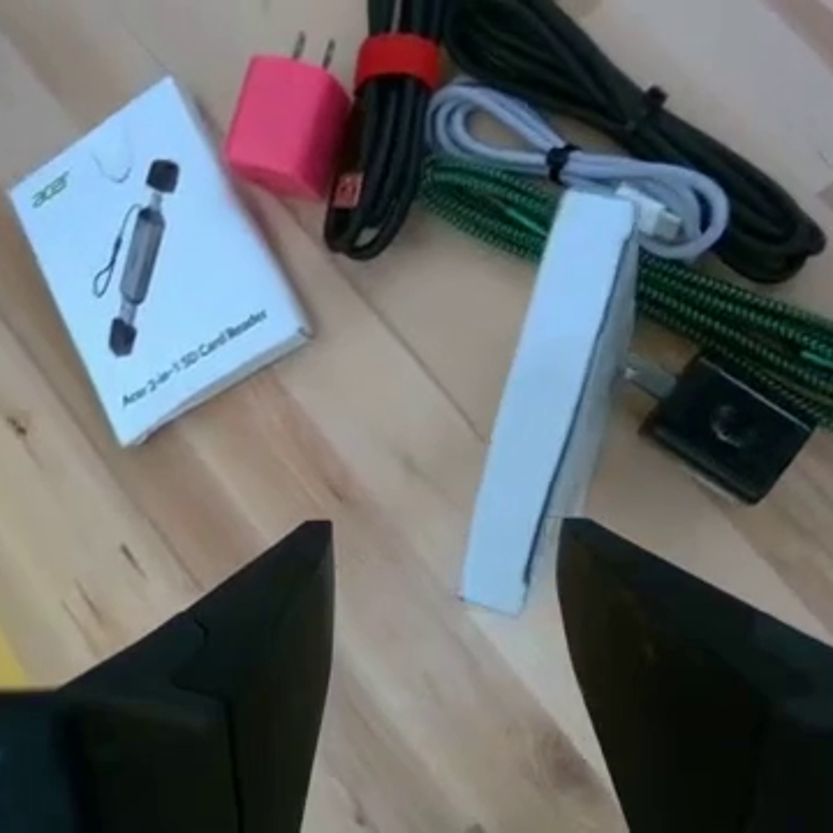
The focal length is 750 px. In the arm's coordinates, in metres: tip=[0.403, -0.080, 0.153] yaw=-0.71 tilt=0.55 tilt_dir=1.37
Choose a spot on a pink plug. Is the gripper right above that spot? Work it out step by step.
Pink plug: at (281, 126)
Where the gripper would land: (499, 544)
Gap right in the image ≈ -0.082 m
Gap up in the image ≈ 0.139 m
Image right, in the arm's axes = (cos(yaw), sin(yaw)) = (cos(-0.71), sin(-0.71)) = (0.758, -0.652)
Image up, in the arm's axes = (-sin(yaw), cos(yaw)) = (0.652, 0.758)
Move = gap right × image right + gap up × image up = -0.082 × (0.758, -0.652) + 0.139 × (0.652, 0.758) = (0.028, 0.159) m
Goal = tip + move = (0.403, -0.080) + (0.028, 0.159) = (0.431, 0.079) m
Distance to move = √(0.028² + 0.159²) = 0.161 m
Lined up (within 0.02 m)? 0.161 ≥ 0.02, so no
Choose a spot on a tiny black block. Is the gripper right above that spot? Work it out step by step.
Tiny black block: at (725, 433)
Where the gripper would land: (499, 544)
Gap right in the image ≈ 0.054 m
Gap up in the image ≈ 0.029 m
Image right, in the arm's axes = (cos(yaw), sin(yaw)) = (cos(-0.71), sin(-0.71)) = (0.758, -0.652)
Image up, in the arm's axes = (-sin(yaw), cos(yaw)) = (0.652, 0.758)
Move = gap right × image right + gap up × image up = 0.054 × (0.758, -0.652) + 0.029 × (0.652, 0.758) = (0.060, -0.013) m
Goal = tip + move = (0.403, -0.080) + (0.060, -0.013) = (0.463, -0.093) m
Distance to move = √(0.060² + (-0.013)²) = 0.061 m
Lined up (within 0.02 m)? 0.061 ≥ 0.02, so no
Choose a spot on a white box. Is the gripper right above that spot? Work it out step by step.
White box: at (554, 394)
Where the gripper would land: (499, 544)
Gap right in the image ≈ 0.012 m
Gap up in the image ≈ 0.029 m
Image right, in the arm's axes = (cos(yaw), sin(yaw)) = (cos(-0.71), sin(-0.71)) = (0.758, -0.652)
Image up, in the arm's axes = (-sin(yaw), cos(yaw)) = (0.652, 0.758)
Move = gap right × image right + gap up × image up = 0.012 × (0.758, -0.652) + 0.029 × (0.652, 0.758) = (0.028, 0.014) m
Goal = tip + move = (0.403, -0.080) + (0.028, 0.014) = (0.431, -0.066) m
Distance to move = √(0.028² + 0.014²) = 0.031 m
Lined up (within 0.02 m)? 0.031 ≥ 0.02, so no
